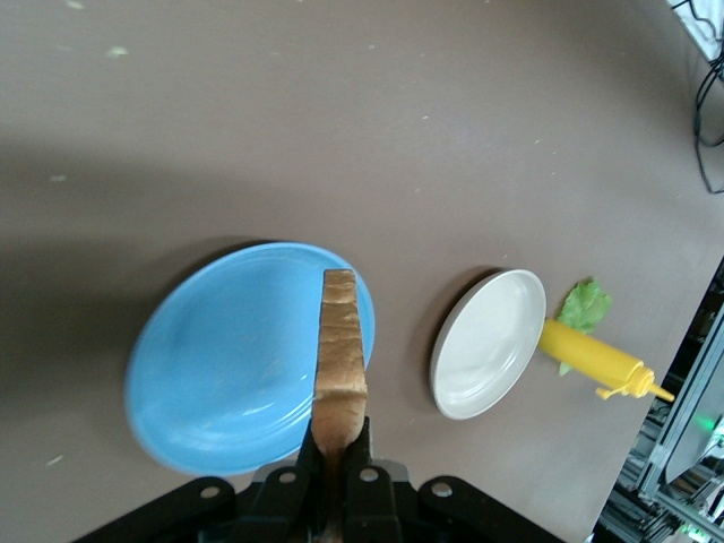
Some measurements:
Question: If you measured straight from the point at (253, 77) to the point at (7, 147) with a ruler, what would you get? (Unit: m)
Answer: Approximately 0.142 m

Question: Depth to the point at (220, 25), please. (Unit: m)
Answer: Approximately 0.263 m

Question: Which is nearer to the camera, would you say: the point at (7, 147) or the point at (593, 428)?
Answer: The point at (7, 147)

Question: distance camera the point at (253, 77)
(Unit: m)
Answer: Approximately 0.285 m

